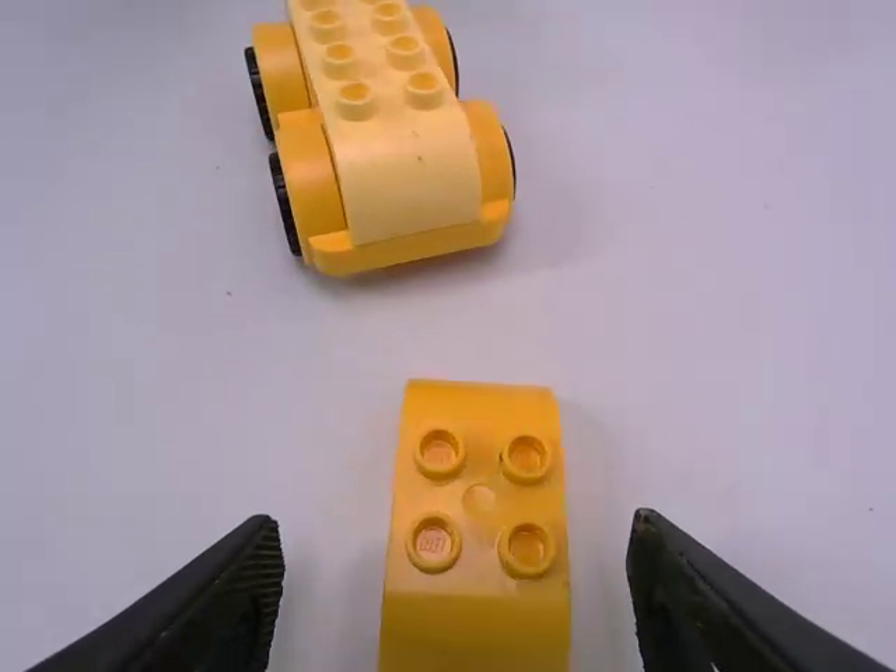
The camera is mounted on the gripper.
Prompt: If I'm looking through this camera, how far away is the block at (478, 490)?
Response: Approximately 10 cm

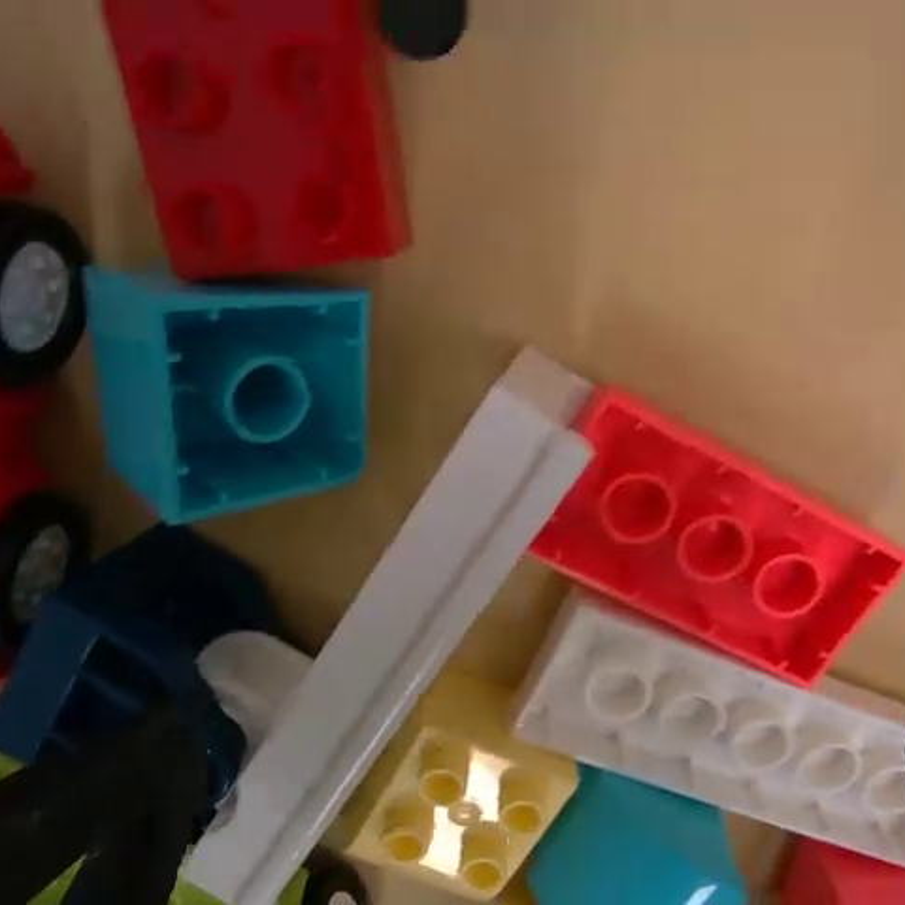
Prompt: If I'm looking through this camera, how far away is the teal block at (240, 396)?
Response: Approximately 11 cm

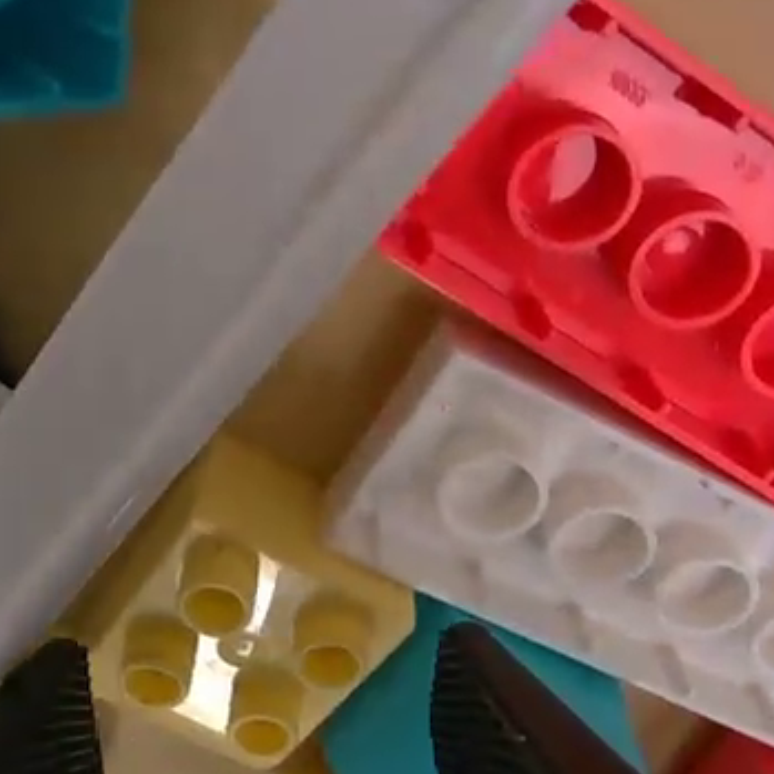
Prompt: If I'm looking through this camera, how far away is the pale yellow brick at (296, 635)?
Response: Approximately 11 cm

